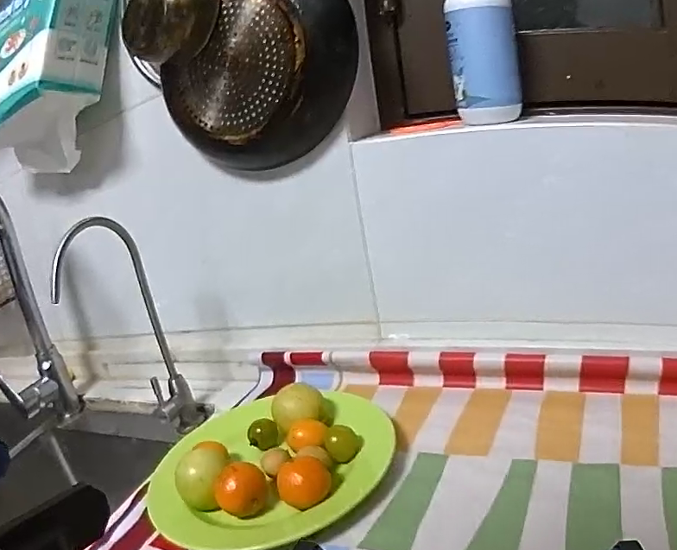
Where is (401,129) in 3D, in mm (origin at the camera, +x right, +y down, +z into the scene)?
(56, -146, 516)

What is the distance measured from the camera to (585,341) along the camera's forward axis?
0.46 metres

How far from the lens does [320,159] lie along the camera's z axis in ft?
1.72

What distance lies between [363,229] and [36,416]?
620mm

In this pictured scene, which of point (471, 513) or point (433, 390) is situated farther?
point (433, 390)

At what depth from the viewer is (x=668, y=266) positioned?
1.320ft

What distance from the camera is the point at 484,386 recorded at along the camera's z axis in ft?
1.61

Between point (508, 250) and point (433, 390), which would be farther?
point (433, 390)

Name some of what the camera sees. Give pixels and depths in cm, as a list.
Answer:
- green plate [364,469]: 38.5 cm
- striped tabletop [632,503]: 29.4 cm

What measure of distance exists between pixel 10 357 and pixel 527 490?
102.1 centimetres

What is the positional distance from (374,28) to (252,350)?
15.05 inches

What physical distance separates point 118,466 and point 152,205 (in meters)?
0.31

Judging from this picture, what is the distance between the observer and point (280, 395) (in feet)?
1.54

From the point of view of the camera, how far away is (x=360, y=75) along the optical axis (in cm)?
51.6

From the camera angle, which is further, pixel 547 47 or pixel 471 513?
pixel 547 47

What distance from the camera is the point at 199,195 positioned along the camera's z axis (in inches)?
23.77

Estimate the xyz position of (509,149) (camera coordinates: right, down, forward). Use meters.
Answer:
(0.142, -0.114, 0.441)

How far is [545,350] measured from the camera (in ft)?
1.50
